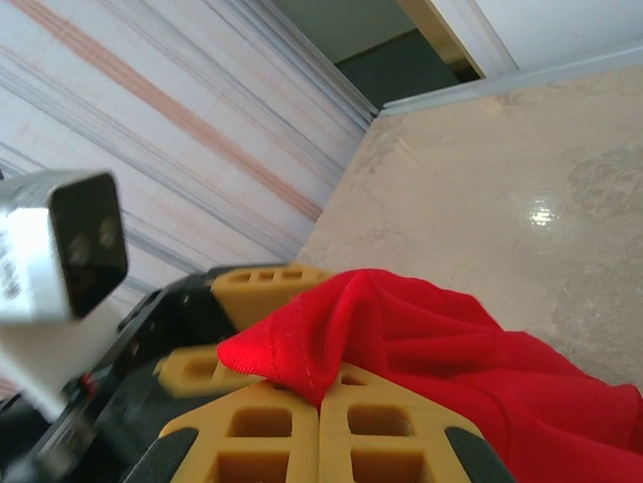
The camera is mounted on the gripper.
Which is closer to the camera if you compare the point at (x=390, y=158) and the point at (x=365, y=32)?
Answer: I'd say the point at (x=390, y=158).
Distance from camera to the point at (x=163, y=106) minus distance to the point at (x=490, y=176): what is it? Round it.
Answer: by 17 cm
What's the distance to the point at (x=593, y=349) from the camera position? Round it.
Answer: Depth: 33 cm.
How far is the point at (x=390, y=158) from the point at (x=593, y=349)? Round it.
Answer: My estimate is 46 cm.
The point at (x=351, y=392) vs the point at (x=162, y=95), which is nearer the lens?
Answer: The point at (x=351, y=392) is in front.
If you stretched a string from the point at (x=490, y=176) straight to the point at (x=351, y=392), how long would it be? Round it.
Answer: About 50 cm.
